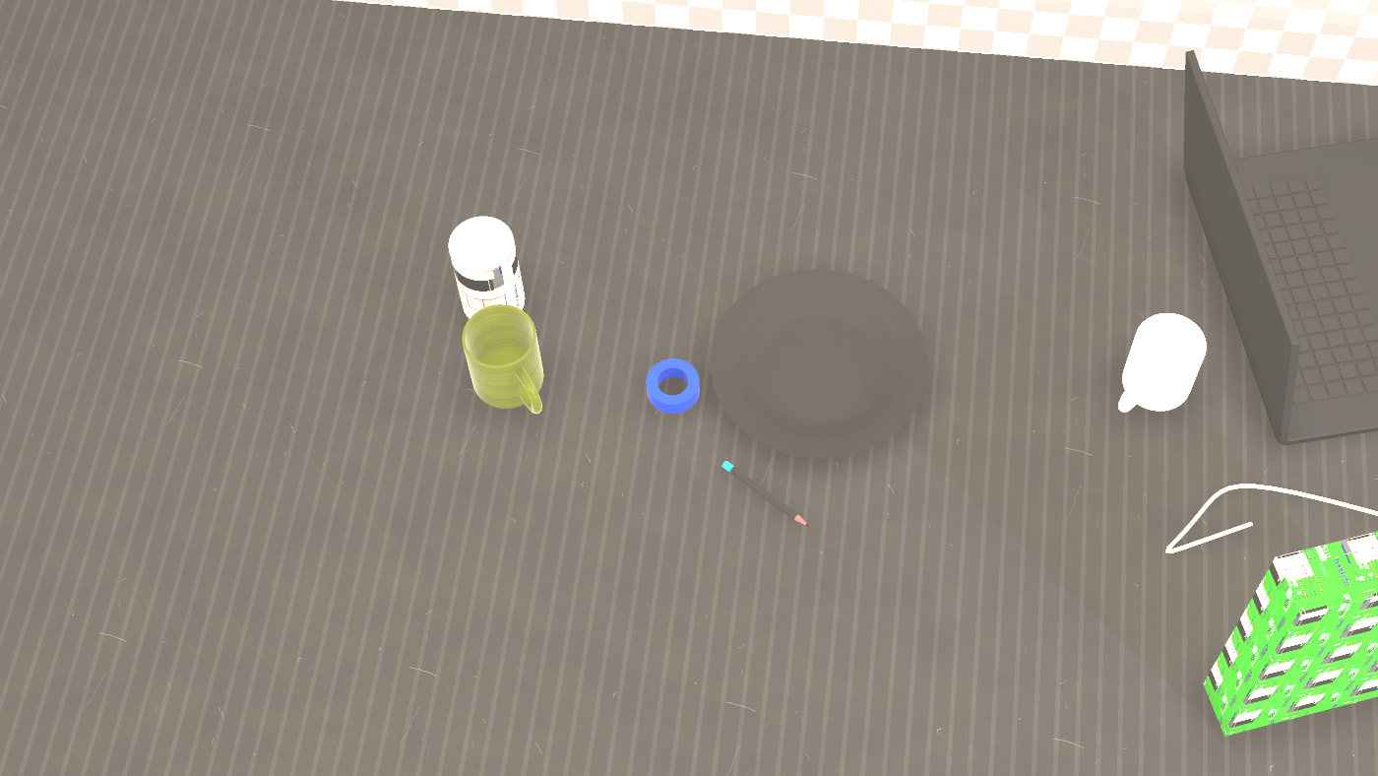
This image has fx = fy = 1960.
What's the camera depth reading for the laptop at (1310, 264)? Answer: Approximately 2.06 meters.
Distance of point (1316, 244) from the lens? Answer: Approximately 2.07 meters.
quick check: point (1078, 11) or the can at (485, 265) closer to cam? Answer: The can at (485, 265).
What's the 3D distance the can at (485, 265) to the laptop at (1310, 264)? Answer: Approximately 0.86 meters.
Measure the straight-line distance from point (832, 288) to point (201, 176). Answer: Approximately 0.71 meters.
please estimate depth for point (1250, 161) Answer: Approximately 2.12 meters.
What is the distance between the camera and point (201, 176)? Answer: Approximately 2.16 meters.
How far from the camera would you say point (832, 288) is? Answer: Approximately 2.06 meters.
